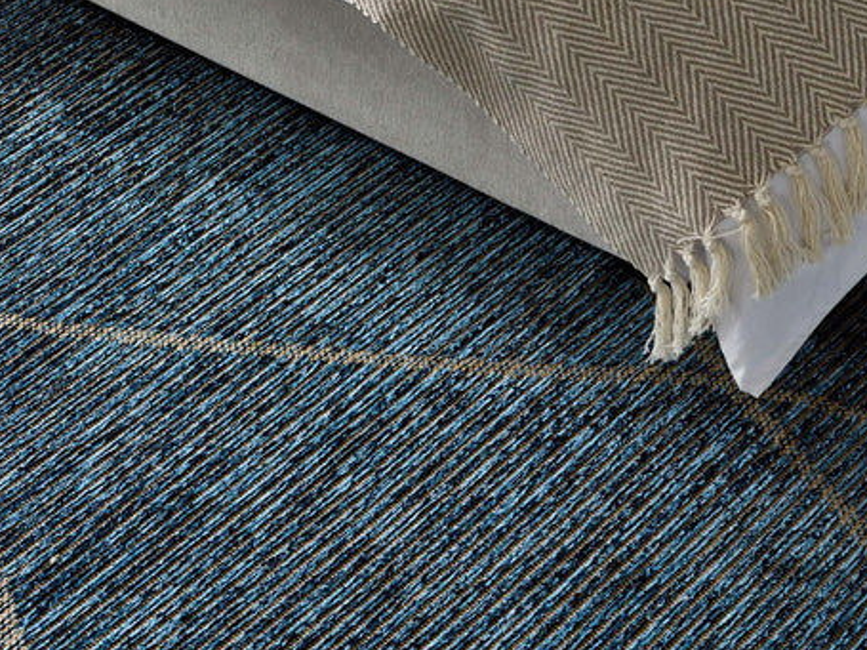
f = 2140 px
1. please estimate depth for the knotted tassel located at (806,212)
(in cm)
It's about 169.8 centimetres away.
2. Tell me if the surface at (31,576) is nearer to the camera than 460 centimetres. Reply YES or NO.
YES
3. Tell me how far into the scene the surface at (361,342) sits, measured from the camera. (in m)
Its depth is about 2.013 metres.
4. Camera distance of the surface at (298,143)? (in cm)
Around 216.6 centimetres.
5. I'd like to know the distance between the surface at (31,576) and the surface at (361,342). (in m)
~0.377 metres
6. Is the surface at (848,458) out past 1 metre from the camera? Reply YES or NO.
YES
